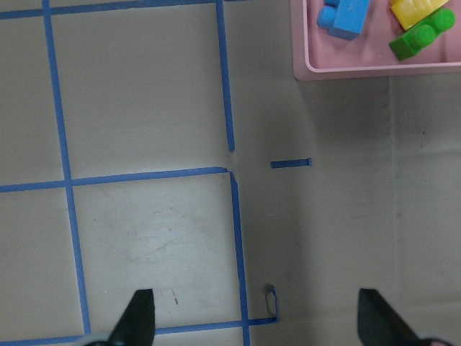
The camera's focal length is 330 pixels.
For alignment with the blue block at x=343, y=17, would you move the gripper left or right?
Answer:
right
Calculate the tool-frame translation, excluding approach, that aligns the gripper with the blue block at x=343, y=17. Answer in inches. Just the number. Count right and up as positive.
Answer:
5.3, 9.2
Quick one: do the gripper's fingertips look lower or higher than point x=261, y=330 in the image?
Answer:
higher
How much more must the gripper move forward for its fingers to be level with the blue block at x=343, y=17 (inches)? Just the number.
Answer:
12.5
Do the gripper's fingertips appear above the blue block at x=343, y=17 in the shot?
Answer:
no
